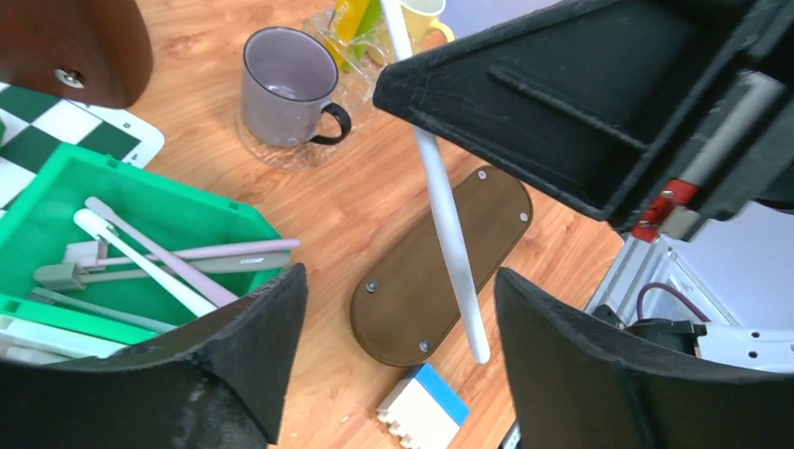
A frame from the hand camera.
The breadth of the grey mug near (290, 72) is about nine centimetres.
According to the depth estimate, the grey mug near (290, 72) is forty-three centimetres from the camera.
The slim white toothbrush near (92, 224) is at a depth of thirty-two centimetres.
